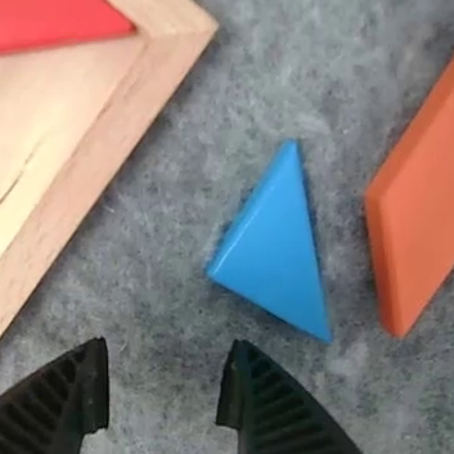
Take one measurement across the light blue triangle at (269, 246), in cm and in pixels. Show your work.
Actual span ≈ 2.3 cm
Opposite edges: (212, 256), (314, 240)
Span in pixels = √((314 - 212)² + (256 - 240)²) = 103 px
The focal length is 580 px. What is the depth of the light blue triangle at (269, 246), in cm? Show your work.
Depth = focal length · actual span / span in pixels = 580 · 2.3 / 103 = 13.0 cm
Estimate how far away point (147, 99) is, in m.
0.117
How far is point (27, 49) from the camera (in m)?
0.118
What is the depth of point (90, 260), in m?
0.135
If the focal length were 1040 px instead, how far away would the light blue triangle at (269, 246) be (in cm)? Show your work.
Depth = focal length · actual span / span in pixels = 1040 · 2.3 / 103 = 23.2 cm
